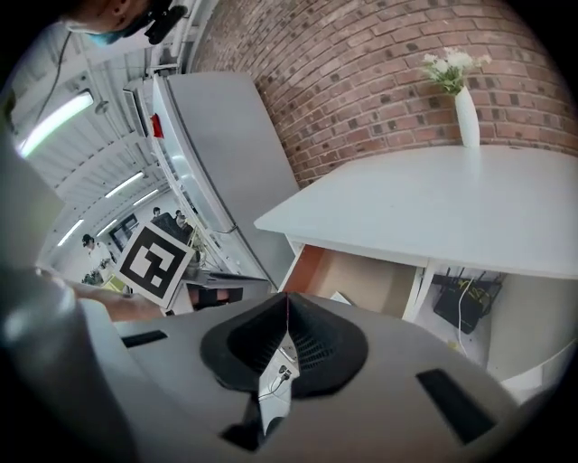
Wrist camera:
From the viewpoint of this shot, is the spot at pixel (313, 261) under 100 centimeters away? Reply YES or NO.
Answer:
YES
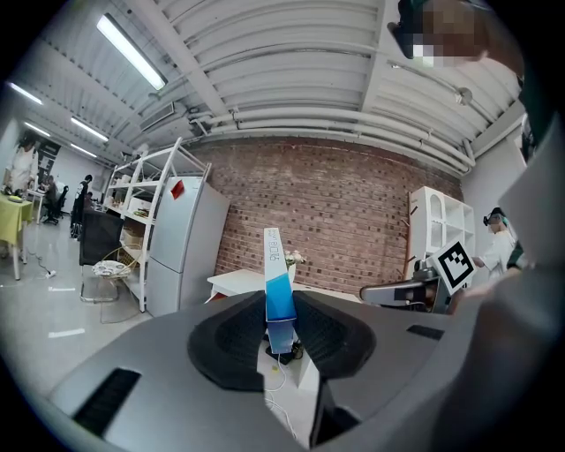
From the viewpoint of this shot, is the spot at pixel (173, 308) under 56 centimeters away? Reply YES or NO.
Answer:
NO
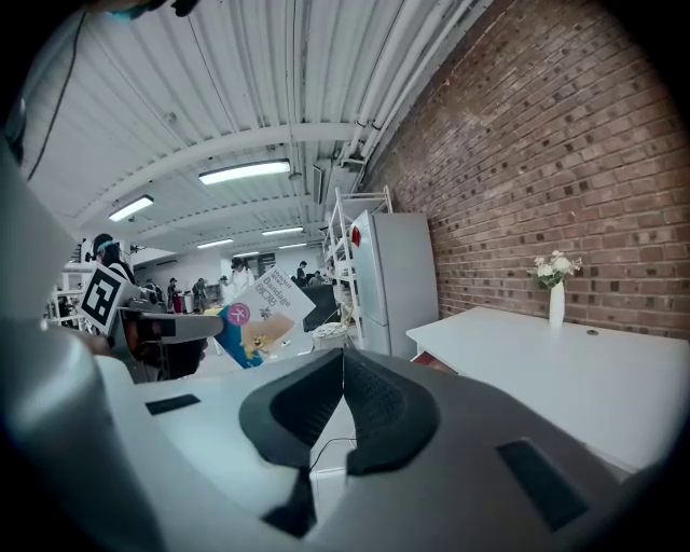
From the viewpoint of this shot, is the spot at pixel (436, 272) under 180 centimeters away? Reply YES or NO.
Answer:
YES
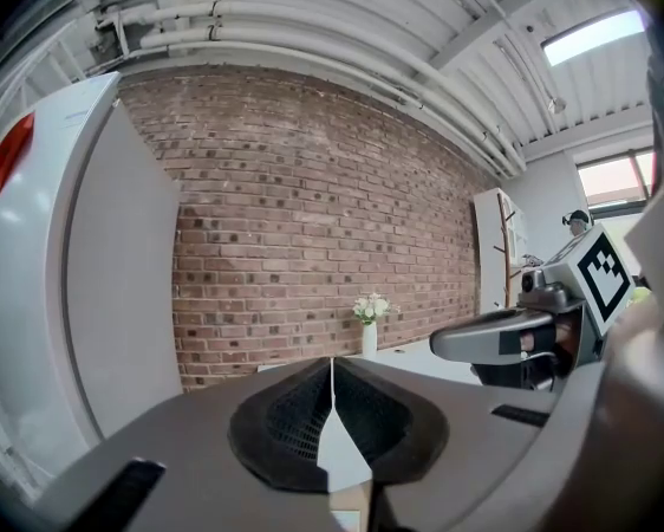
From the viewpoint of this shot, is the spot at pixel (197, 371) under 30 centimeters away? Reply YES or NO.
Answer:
NO
